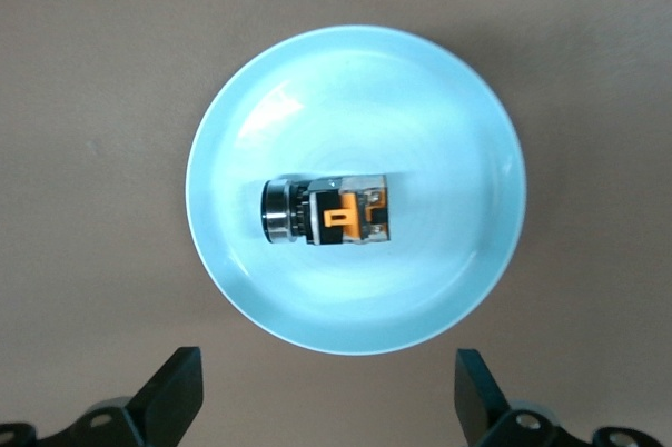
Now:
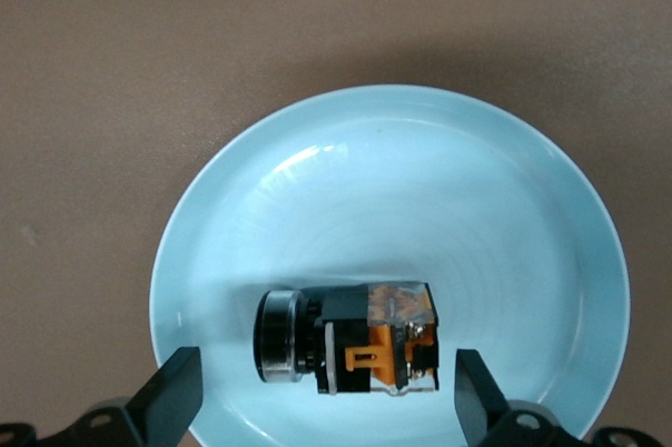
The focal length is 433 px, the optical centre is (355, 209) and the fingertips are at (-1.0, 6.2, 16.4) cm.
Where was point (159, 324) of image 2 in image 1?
[194, 207]
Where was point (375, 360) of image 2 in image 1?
[345, 219]
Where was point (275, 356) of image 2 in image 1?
[276, 222]
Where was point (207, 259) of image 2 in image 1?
[225, 161]
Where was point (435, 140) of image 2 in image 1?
[388, 69]
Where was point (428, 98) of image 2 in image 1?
[381, 36]
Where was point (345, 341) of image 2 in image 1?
[324, 206]
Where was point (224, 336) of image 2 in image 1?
[239, 218]
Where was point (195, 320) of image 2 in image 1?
[218, 207]
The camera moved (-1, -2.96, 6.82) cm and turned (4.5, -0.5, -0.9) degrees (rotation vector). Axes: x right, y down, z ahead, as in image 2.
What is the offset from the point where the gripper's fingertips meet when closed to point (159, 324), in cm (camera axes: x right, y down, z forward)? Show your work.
Match in image 1: (194, 207)
Lens distortion: small
With the camera's turn undone = (194, 207) rotated by (-4.5, 0.5, 0.9) degrees = (198, 239)
Disparity in y = 239 − 324 = -85 px
Pixels from centre = 239 − 209 = 30 px
Depth = (focal length × move down − pixels from centre × move ahead) / disparity = (433 × (-2.96) − 30 × 6.82) / (-85) = (-1281.68 − 204.6) / (-85) = -1486.28 / (-85) = 17.5 cm
Right of the camera = (x − centre x) × depth / focal length = (159 − 355) × 17.5 / 433 = -7.9 cm
Down from the camera = (y − centre y) × depth / focal length = (324 − 209) × 17.5 / 433 = 4.6 cm
From the fingertips = (right, down, depth) − fingertips = (-7.9, 4.6, 17.5) − (-1.0, 6.2, 16.4) = (-6.9, -1.6, 1.1) cm
Between the fingers? no
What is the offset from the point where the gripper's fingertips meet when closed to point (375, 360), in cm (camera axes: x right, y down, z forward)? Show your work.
Match in image 1: (345, 219)
Lens distortion: small
With the camera's turn undone = (345, 219) rotated by (-4.5, 0.5, 0.9) degrees = (348, 253)
Disparity in y = 253 − 360 = -107 px
Pixels from centre = 253 − 209 = 44 px
Depth = (focal length × move down − pixels from centre × move ahead) / disparity = (433 × (-2.96) − 44 × 6.82) / (-107) = (-1281.68 − 300.08) / (-107) = -1581.76 / (-107) = 14.8 cm
Right of the camera = (x − centre x) × depth / focal length = (375 − 355) × 14.8 / 433 = 0.7 cm
Down from the camera = (y − centre y) × depth / focal length = (360 − 209) × 14.8 / 433 = 5.2 cm
From the fingertips = (right, down, depth) − fingertips = (0.7, 5.2, 14.8) − (-1.0, 6.2, 16.4) = (1.7, -1.0, -1.6) cm
Between the fingers? maybe
